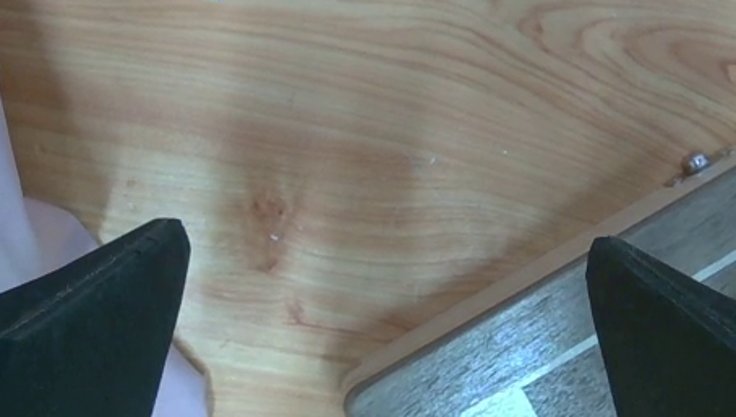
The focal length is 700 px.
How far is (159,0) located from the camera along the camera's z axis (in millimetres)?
227

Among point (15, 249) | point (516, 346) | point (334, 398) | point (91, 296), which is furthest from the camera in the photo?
point (334, 398)

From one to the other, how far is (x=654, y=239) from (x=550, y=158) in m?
0.044

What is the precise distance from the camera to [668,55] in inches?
9.53

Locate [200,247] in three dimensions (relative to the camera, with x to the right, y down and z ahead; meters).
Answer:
(-0.056, 0.013, 0.237)

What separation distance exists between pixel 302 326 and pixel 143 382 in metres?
0.113

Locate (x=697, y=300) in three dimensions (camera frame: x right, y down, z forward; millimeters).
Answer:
(48, 13, 102)

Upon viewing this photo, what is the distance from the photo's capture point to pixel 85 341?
0.344 ft

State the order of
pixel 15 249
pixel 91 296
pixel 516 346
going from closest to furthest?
pixel 91 296, pixel 15 249, pixel 516 346

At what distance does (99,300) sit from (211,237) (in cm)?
12.8

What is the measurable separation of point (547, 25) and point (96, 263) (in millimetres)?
176

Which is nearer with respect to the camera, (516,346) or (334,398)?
(516,346)

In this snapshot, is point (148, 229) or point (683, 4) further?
point (683, 4)

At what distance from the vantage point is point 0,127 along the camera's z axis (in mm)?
188

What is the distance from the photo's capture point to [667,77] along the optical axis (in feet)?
0.797

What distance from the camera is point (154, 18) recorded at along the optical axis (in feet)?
0.748

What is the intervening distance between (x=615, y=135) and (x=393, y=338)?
0.345 ft

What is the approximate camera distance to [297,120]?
235mm

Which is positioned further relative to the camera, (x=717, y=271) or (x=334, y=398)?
(x=334, y=398)

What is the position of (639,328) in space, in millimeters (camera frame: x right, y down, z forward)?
(45, 20, 117)

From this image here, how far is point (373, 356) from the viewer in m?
0.240

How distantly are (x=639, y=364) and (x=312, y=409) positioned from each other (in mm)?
149

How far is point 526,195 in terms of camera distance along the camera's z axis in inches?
9.57
